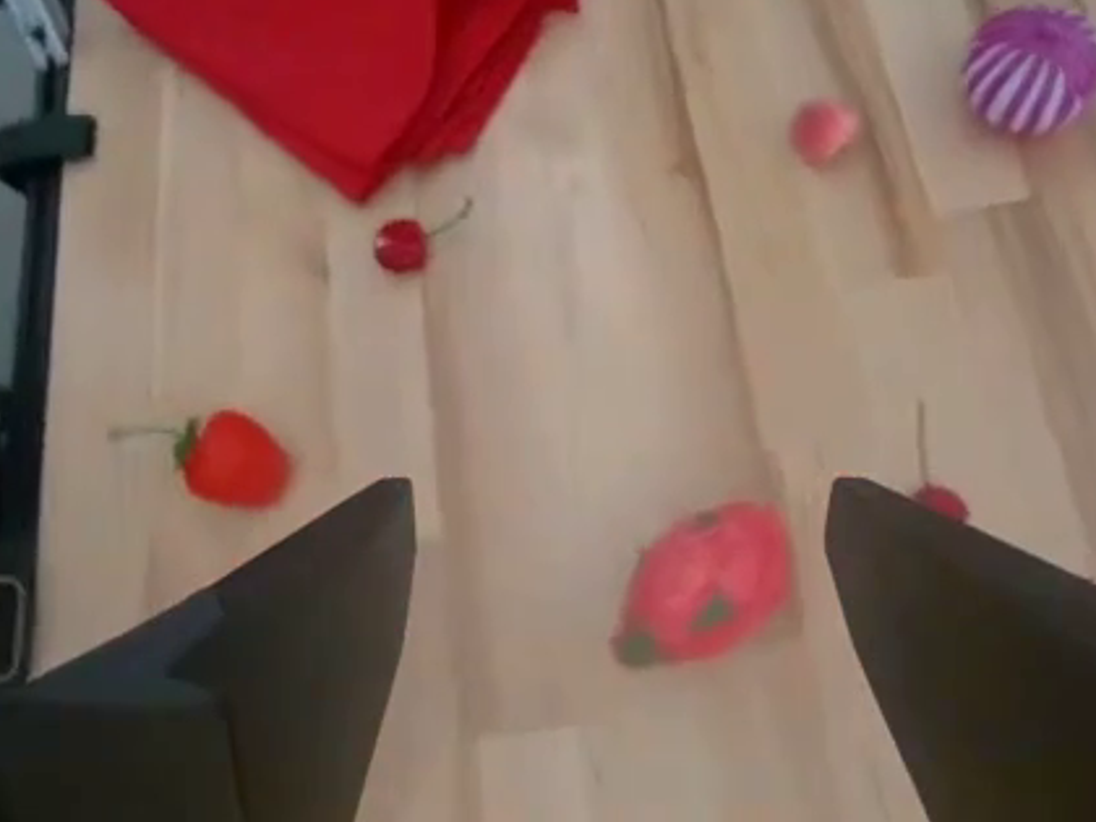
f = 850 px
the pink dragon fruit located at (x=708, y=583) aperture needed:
6.1 cm
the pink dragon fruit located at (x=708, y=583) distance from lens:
29.2 cm
